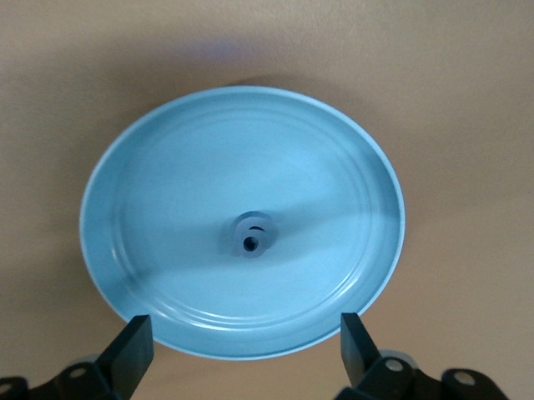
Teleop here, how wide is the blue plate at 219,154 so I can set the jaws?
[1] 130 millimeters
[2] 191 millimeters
2
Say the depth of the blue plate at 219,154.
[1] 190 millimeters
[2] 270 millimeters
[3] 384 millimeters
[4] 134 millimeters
1
